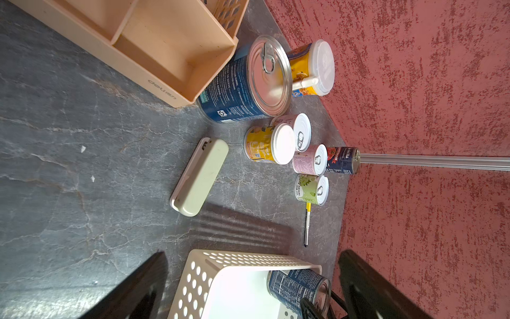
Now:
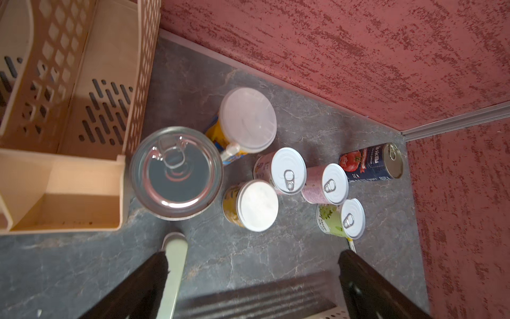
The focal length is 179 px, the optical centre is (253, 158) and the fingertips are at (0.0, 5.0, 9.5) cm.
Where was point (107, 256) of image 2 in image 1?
[153, 129]
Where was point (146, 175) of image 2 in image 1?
[253, 64]
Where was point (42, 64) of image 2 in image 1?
out of view
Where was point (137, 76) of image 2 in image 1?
out of view
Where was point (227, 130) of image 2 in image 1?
[311, 66]
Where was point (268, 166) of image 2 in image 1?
[291, 122]
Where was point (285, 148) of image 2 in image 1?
[303, 115]
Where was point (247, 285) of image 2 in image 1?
[243, 211]
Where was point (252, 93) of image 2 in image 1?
[329, 51]
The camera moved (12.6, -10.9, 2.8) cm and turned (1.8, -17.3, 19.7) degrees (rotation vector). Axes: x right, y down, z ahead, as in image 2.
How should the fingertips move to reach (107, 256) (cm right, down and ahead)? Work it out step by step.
Same point in image 1: (153, 129)
Lens distortion: small
Corrected for the turn = (153, 129) rotated by (-1.8, 17.3, -19.7) degrees = (212, 160)
Shift in x = 212 - 107 = 105 px
Pixels from centre = 212 - 253 = -41 px
Depth = (focal length * move right - pixels from centre * move ahead) / shift = (179 * 12.6 - (-41) * 2.8) / 105 = (2255.4 - (-114.8)) / 105 = 2370.2 / 105 = 22.6 cm
Right of the camera ~ -18.4 cm
Down from the camera ~ 11.6 cm
Offset = (right, down, depth) - fingertips = (-18.4, 11.6, 22.6) - (0.0, 5.0, 9.5) = (-18.4, 6.6, 13.1) cm
Between the fingers? no
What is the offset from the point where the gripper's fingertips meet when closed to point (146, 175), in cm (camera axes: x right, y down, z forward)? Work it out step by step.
Same point in image 1: (253, 64)
Lens distortion: small
Corrected for the turn = (253, 64) rotated by (-1.8, 17.3, -19.7) degrees = (275, 66)
Shift in x = 275 - 146 = 129 px
Pixels from centre = 275 - 253 = 22 px
Depth = (focal length * move right - pixels from centre * move ahead) / shift = (179 * 12.6 - 22 * 2.8) / 129 = (2255.4 - 61.6) / 129 = 2193.8 / 129 = 17.0 cm
Right of the camera = (x - centre x) * depth / focal length = (146 - 253) * 17.0 / 179 = -10.2 cm
Down from the camera = (y - centre y) * depth / focal length = (175 - 158) * 17.0 / 179 = 1.6 cm
Offset = (right, down, depth) - fingertips = (-10.2, 1.6, 17.0) - (0.0, 5.0, 9.5) = (-10.2, -3.4, 7.5) cm
Between the fingers? no
